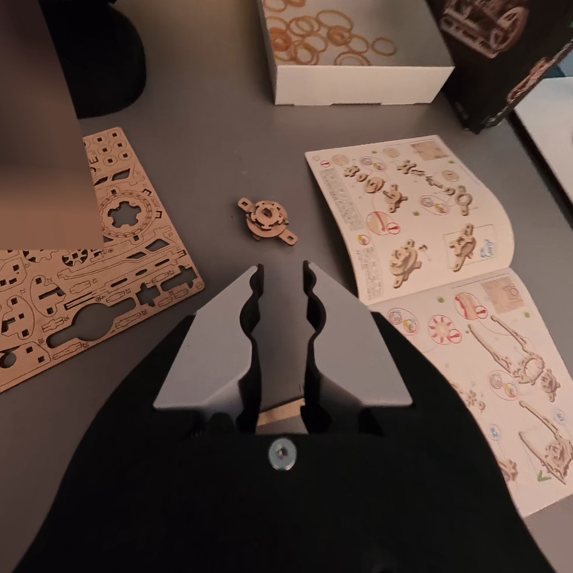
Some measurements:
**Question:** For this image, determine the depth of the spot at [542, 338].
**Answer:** 189 mm

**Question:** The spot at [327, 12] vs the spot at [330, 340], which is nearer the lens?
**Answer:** the spot at [330, 340]

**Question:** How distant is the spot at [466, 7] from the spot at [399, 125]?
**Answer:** 110 mm

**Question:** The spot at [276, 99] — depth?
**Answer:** 227 mm

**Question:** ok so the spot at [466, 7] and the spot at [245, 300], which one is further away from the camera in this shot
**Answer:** the spot at [466, 7]

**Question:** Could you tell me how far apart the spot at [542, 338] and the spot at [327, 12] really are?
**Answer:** 403 mm

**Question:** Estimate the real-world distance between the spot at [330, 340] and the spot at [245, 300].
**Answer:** 40 mm

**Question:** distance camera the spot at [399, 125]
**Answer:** 243 mm

